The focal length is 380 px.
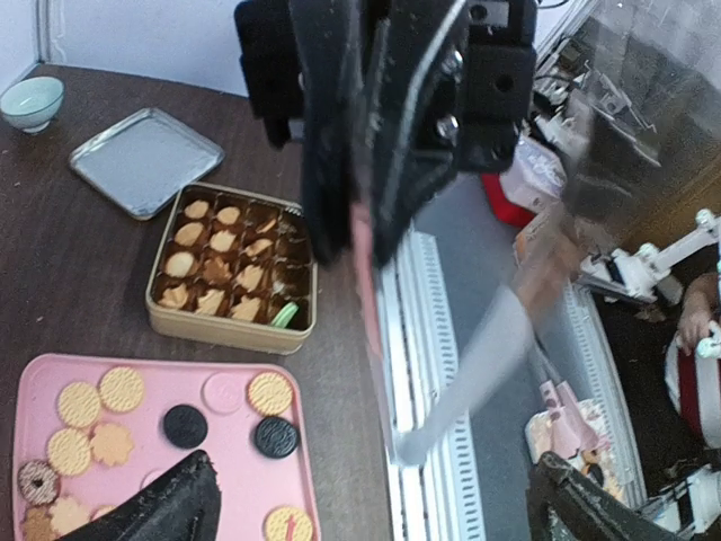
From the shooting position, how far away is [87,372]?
0.309m

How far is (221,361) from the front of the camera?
391mm

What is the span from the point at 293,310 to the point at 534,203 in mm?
561

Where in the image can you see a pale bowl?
(30,99)

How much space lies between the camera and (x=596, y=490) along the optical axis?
0.066 metres

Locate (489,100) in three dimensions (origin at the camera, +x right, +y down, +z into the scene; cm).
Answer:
(4.1, -6.2, 11.6)

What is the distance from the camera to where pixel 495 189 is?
77.8cm

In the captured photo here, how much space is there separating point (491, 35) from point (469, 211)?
66.6 centimetres

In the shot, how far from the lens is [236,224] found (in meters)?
0.440

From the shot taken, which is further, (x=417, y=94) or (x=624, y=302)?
(x=624, y=302)

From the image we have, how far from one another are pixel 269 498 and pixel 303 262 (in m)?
0.270

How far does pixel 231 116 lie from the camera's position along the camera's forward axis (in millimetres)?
607

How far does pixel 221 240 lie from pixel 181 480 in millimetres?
383

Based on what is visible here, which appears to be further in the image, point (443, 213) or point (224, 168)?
point (443, 213)

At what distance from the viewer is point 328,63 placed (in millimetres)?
74

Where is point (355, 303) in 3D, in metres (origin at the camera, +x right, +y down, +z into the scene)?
(-0.020, 0.029, 0.510)

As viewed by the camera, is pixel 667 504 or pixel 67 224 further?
pixel 667 504

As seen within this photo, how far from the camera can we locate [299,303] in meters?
0.421
